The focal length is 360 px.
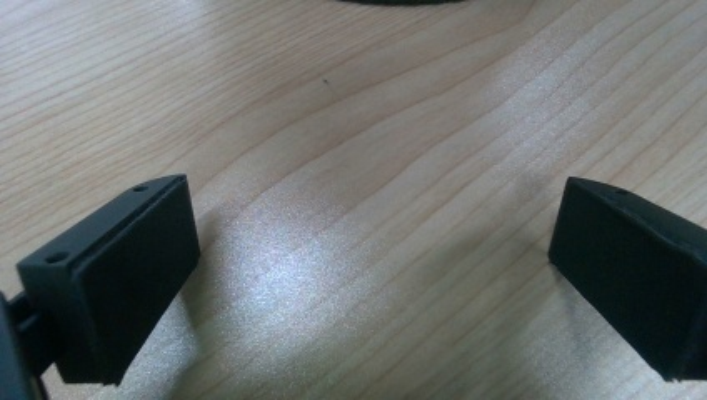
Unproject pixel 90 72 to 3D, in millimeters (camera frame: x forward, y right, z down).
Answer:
(116, -85, -41)

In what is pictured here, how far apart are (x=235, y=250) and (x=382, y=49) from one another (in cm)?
8.2

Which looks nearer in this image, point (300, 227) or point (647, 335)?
point (647, 335)

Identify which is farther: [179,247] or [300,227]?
[300,227]

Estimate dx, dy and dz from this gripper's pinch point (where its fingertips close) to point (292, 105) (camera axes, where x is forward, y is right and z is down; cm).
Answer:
(0.6, -2.4, -2.5)

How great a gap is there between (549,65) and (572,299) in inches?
3.06

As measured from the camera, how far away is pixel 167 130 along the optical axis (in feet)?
0.356

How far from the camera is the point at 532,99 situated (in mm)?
117

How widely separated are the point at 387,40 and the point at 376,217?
0.065 m

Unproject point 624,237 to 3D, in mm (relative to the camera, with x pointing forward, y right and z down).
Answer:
(68, 51, 7)

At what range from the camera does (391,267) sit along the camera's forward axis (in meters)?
0.095

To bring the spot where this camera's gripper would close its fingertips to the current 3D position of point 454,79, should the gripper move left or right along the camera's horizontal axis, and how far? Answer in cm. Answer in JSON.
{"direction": "right", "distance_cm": 2.9}

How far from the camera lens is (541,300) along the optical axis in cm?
9.3

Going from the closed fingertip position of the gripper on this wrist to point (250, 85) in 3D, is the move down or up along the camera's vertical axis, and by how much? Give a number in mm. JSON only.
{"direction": "up", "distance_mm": 32}

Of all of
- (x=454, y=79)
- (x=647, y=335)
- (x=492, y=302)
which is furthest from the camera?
(x=454, y=79)

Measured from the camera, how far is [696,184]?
4.19 inches

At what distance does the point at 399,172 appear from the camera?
0.346 ft

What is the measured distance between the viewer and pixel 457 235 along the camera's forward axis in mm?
99

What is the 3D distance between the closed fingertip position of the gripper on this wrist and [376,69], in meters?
0.041

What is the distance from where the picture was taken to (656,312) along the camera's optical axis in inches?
2.47

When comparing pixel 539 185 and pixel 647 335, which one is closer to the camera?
pixel 647 335

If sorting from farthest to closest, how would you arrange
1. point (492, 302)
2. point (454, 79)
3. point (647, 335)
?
point (454, 79) → point (492, 302) → point (647, 335)

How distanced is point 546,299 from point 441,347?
3.1 cm

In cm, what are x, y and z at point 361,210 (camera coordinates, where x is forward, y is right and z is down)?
(10.1, 0.2, 0.3)

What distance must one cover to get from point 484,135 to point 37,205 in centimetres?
12.9

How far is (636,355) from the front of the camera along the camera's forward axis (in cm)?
8.8
